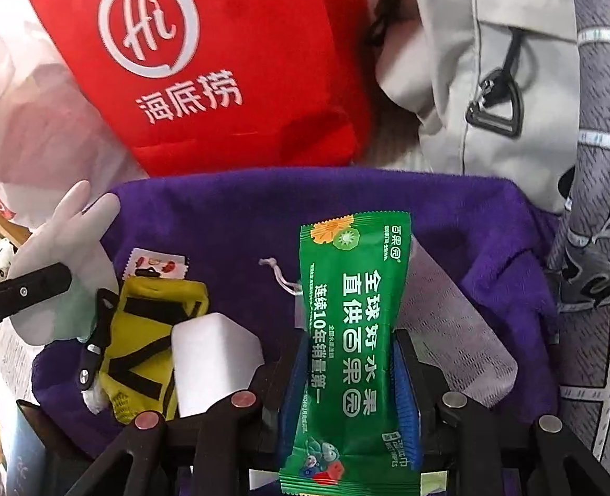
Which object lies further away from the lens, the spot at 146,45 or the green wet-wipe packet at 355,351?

spot at 146,45

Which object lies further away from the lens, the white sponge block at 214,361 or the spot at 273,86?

spot at 273,86

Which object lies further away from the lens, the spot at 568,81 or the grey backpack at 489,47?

grey backpack at 489,47

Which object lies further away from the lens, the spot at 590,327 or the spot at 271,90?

spot at 271,90

